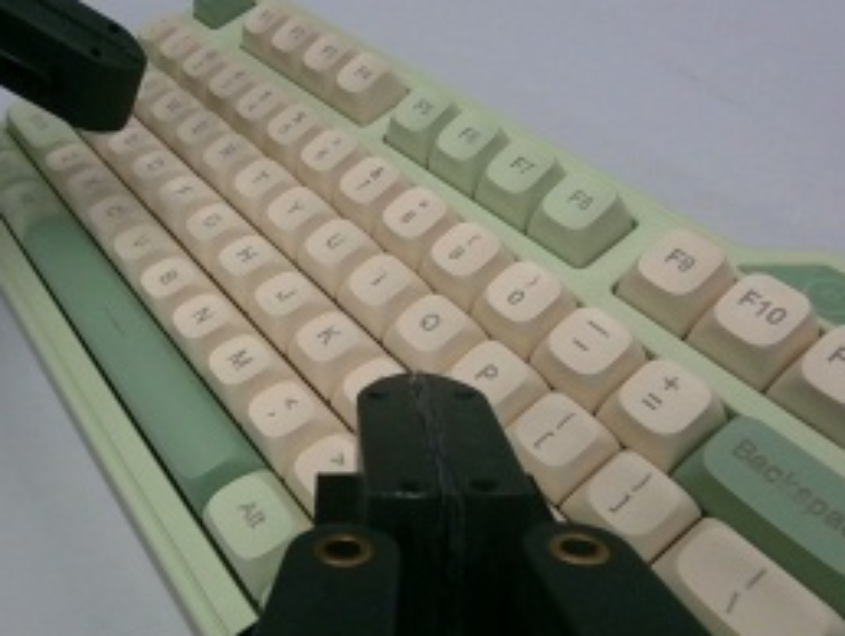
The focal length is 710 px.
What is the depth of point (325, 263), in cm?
17.7
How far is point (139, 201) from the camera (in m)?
0.218
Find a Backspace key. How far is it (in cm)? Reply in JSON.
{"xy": [807, 513], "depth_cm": 11.7}
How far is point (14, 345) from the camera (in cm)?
22.5
